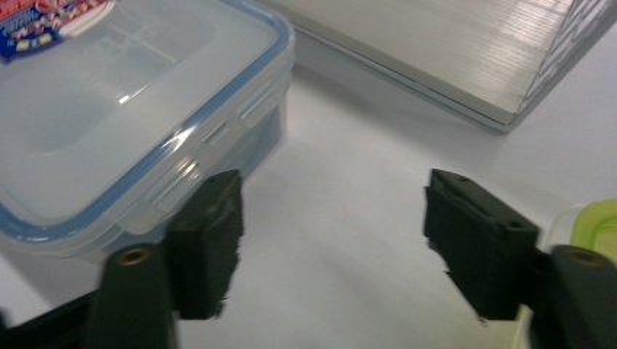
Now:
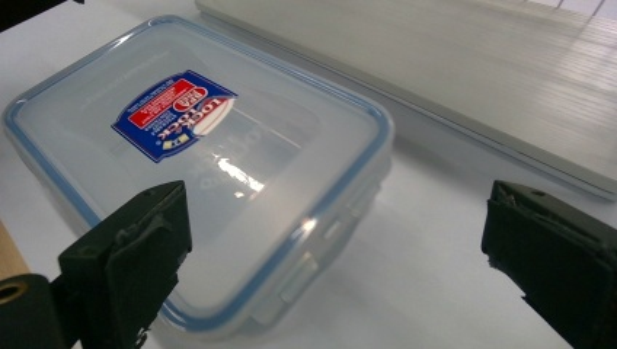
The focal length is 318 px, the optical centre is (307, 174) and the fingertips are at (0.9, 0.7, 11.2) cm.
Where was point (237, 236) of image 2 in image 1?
[99, 144]
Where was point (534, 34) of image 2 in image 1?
out of view
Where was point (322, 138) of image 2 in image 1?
[214, 45]
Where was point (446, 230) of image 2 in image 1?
[359, 164]
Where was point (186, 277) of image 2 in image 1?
[32, 183]
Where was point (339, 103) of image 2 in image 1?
[237, 13]
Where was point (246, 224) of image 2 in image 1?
[111, 132]
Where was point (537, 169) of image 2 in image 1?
[444, 105]
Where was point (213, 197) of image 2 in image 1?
[74, 102]
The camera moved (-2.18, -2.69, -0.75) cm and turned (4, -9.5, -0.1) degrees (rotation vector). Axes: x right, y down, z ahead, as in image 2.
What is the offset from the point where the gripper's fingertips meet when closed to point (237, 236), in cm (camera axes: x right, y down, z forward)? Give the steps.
In image 1: (99, 144)
Lens distortion: small
Corrected for the turn = (99, 144) rotated by (-4, 9.5, 0.1) degrees = (168, 168)
Disparity in x = 168 - 237 = -69 px
Pixels from centre = 168 - 307 = -139 px
Depth = (focal length * move right - pixels from centre * move ahead) / disparity = (318 * (-2.18) - (-139) * (-0.75)) / (-69) = (-693.24 - 104.25) / (-69) = -797.49 / (-69) = 11.6 cm
Right of the camera = (x - centre x) * depth / focal length = (237 - 307) * 11.6 / 318 = -2.6 cm
Down from the camera = (y - centre y) * depth / focal length = (236 - 174) * 11.6 / 318 = 2.3 cm
From the fingertips = (right, down, depth) - fingertips = (-2.6, 2.3, 11.6) - (0.9, 0.7, 11.2) = (-3.5, 1.6, 0.4) cm
Between the fingers? maybe
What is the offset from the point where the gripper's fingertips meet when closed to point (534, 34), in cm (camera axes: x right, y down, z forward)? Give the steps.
In image 1: out of view, so can't triangulate
Estimated depth ≈ 24.3 cm
Right of the camera ≈ 17.6 cm
Down from the camera ≈ -10.9 cm
From the fingertips = (right, down, depth) - fingertips = (17.6, -10.9, 24.3) - (0.9, 0.7, 11.2) = (16.7, -11.6, 13.1) cm
Between the fingers? no
